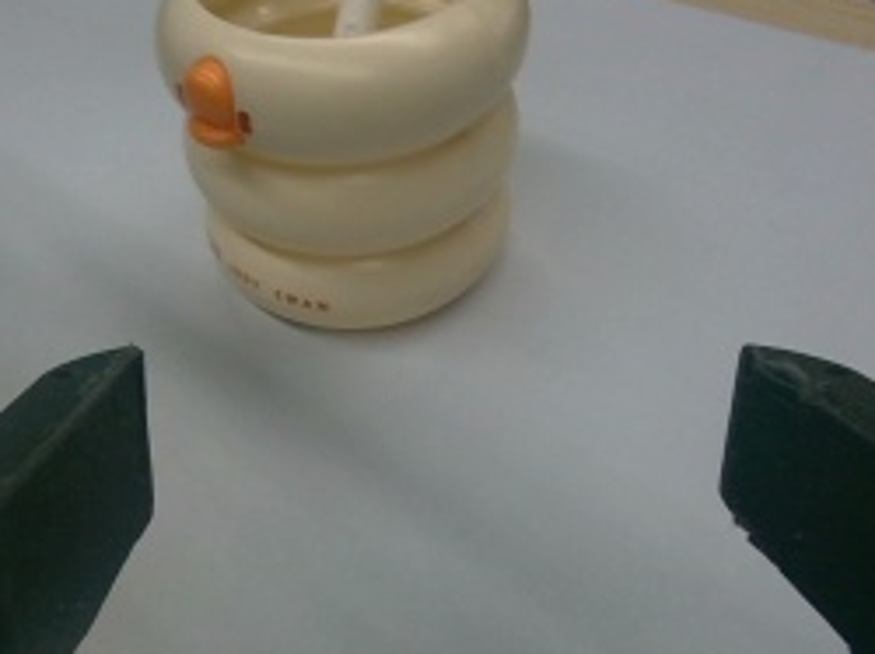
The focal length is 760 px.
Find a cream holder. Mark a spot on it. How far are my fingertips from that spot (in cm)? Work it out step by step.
Where the fingertips would meet: at (426, 386), depth ≈ 11.2 cm
Cream holder: at (348, 127), depth ≈ 18.2 cm
Ahead = object depth − fingertip depth = 18.2 − 11.2 = 7.0 cm
Right of the fingertips ≈ -1.3 cm
Down from the fingertips ≈ -5.8 cm
Distance = √(ahead² + right² + down²) = √(7.0² + (-1.3)² + (-5.8)²) = 9.2 cm
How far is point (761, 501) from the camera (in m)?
0.090
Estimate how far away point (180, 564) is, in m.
0.200
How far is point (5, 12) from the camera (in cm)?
40.6
